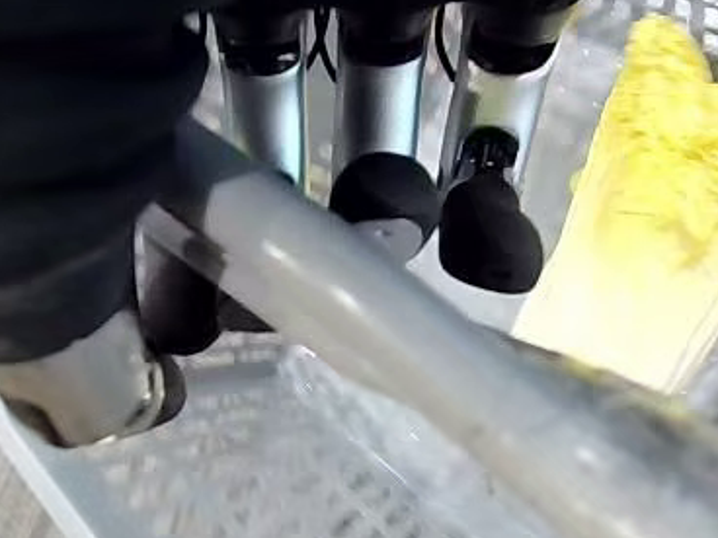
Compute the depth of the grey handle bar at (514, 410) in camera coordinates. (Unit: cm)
7.0 centimeters
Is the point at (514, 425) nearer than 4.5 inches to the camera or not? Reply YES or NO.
YES
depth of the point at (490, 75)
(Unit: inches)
5.0 inches
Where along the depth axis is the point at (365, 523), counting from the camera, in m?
0.288 meters
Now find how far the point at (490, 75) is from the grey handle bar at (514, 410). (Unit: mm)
80 millimeters
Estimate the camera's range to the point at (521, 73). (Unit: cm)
12.6 centimeters
